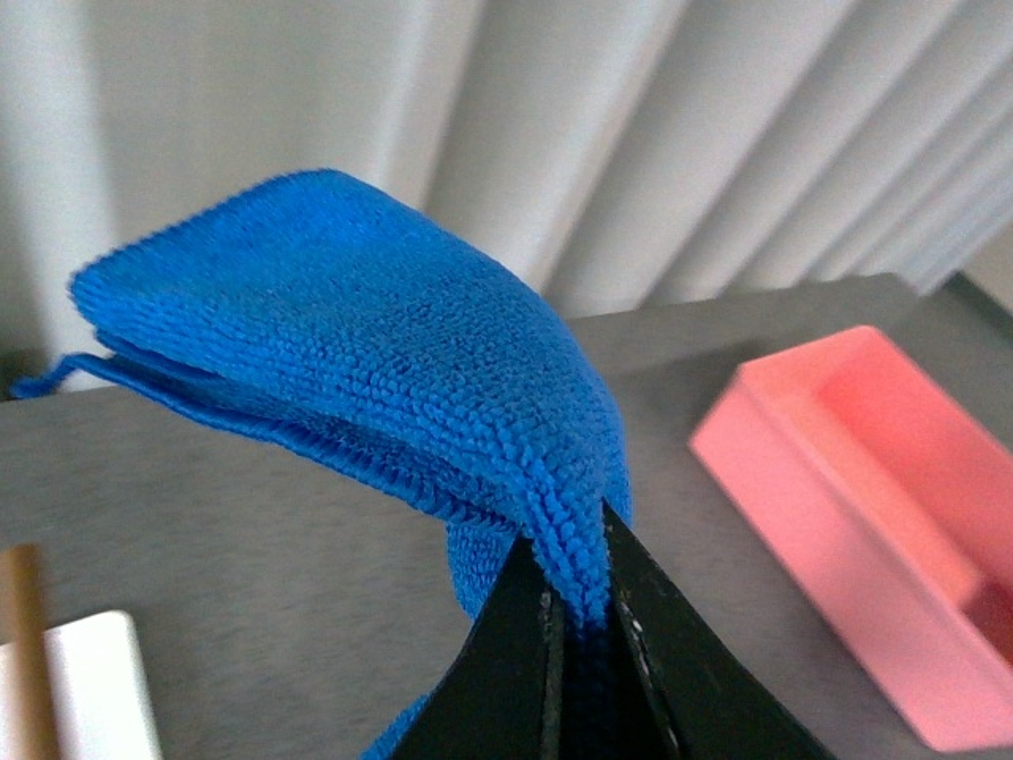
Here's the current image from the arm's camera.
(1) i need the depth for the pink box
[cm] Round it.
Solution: 66 centimetres
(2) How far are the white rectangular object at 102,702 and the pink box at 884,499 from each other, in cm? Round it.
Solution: 70 centimetres
